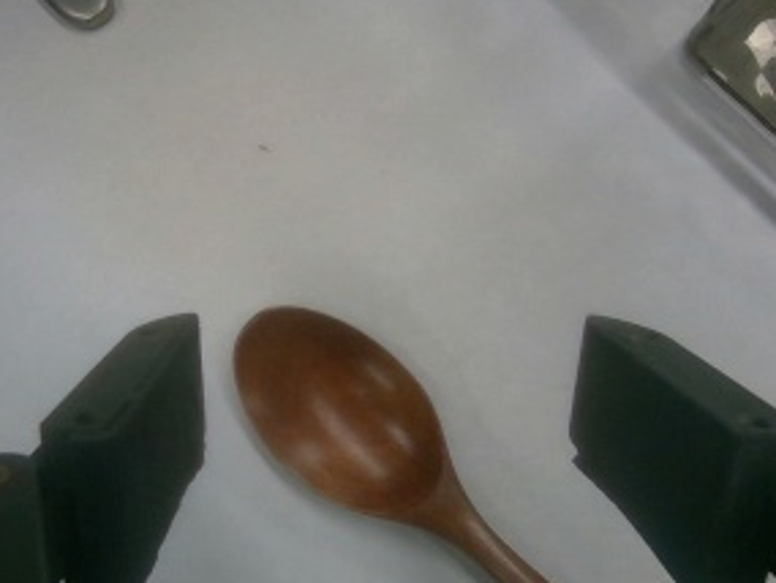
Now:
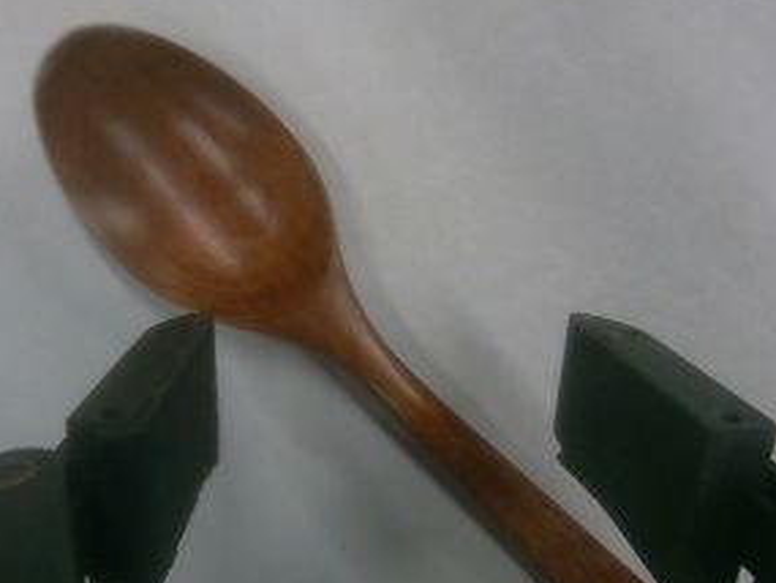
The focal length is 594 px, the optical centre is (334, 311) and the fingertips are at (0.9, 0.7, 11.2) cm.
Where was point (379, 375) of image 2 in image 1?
[486, 552]
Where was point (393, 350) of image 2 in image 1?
[494, 530]
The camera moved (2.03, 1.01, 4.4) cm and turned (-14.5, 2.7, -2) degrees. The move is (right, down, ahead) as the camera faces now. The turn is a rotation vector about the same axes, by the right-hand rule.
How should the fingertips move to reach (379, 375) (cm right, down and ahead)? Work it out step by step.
Same point in image 1: (486, 552)
Lens distortion: small
Corrected for the turn = (486, 552) rotated by (14.5, -2.7, 2) degrees = (442, 393)
Disparity in x = 442 - 379 = 63 px
Pixels from centre = 442 - 334 = 108 px
Depth = (focal length * move right - pixels from centre * move ahead) / disparity = (594 * 2.03 - 108 * 4.4) / 63 = (1205.82 - 475.2) / 63 = 730.62 / 63 = 11.6 cm
Right of the camera = (x - centre x) * depth / focal length = (379 - 334) * 11.6 / 594 = 0.9 cm
Down from the camera = (y - centre y) * depth / focal length = (375 - 311) * 11.6 / 594 = 1.2 cm
Offset = (right, down, depth) - fingertips = (0.9, 1.2, 11.6) - (0.9, 0.7, 11.2) = (0.0, 0.5, 0.4) cm
Between the fingers? yes
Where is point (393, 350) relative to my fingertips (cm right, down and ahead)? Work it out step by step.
Same point in image 1: (494, 530)
Lens distortion: small
Corrected for the turn = (494, 530) rotated by (14.5, -2.7, 2) degrees = (451, 374)
Disparity in x = 451 - 393 = 58 px
Pixels from centre = 451 - 334 = 117 px
Depth = (focal length * move right - pixels from centre * move ahead) / disparity = (594 * 2.03 - 117 * 4.4) / 58 = (1205.82 - 514.8) / 58 = 691.02 / 58 = 11.9 cm
Right of the camera = (x - centre x) * depth / focal length = (393 - 334) * 11.9 / 594 = 1.2 cm
Down from the camera = (y - centre y) * depth / focal length = (350 - 311) * 11.9 / 594 = 0.8 cm
Offset = (right, down, depth) - fingertips = (1.2, 0.8, 11.9) - (0.9, 0.7, 11.2) = (0.3, 0.1, 0.7) cm
Between the fingers? maybe
